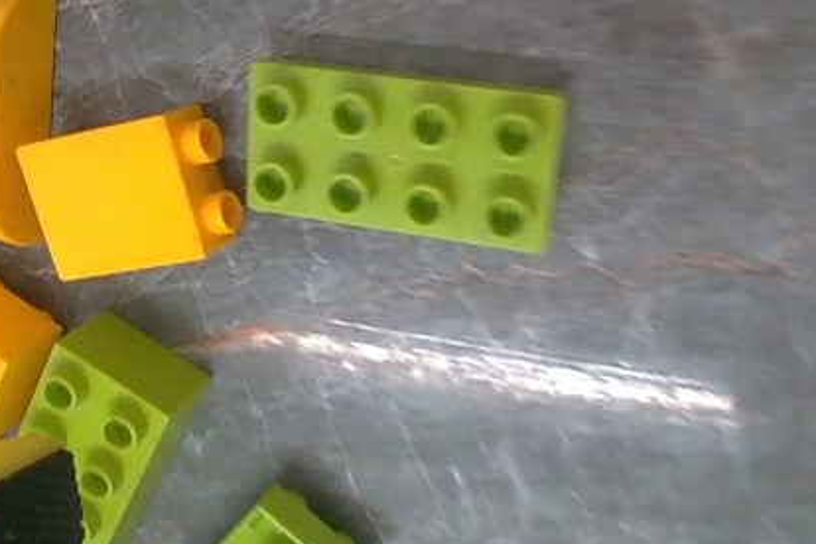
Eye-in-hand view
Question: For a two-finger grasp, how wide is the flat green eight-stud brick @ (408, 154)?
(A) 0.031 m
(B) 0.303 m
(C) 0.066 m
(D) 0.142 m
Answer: A

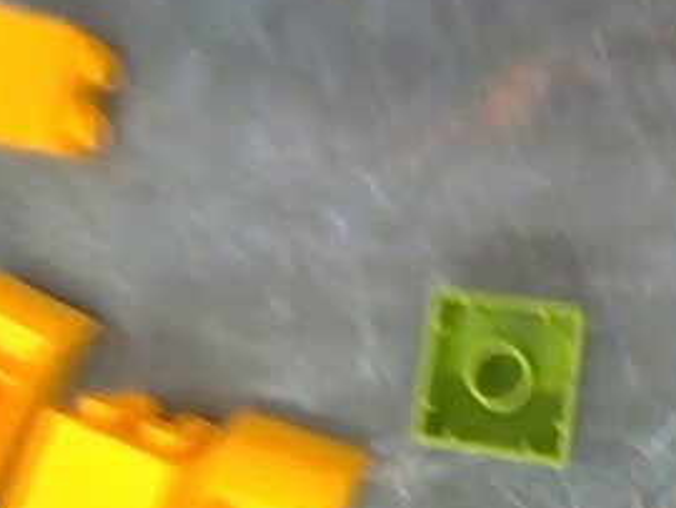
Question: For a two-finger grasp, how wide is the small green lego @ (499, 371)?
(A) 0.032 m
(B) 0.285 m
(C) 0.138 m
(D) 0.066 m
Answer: A

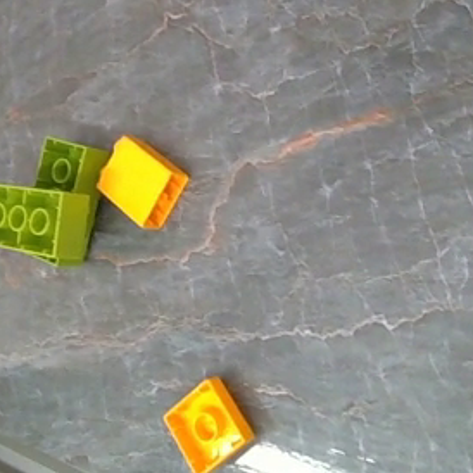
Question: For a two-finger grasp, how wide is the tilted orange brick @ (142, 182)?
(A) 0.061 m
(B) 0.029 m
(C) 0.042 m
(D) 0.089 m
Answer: C

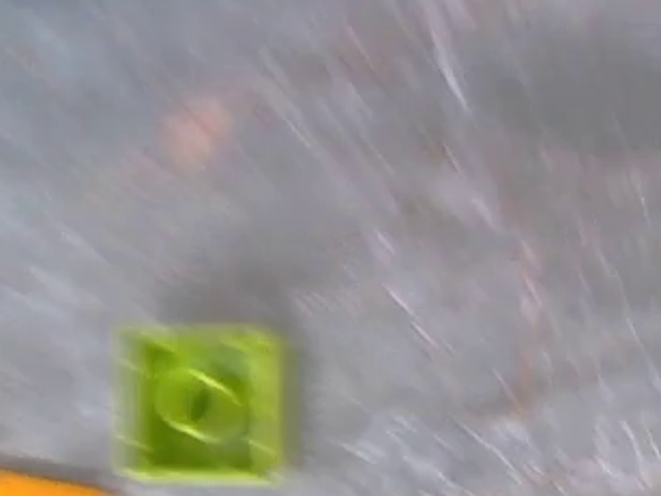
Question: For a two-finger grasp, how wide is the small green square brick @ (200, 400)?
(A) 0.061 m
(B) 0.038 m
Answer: B

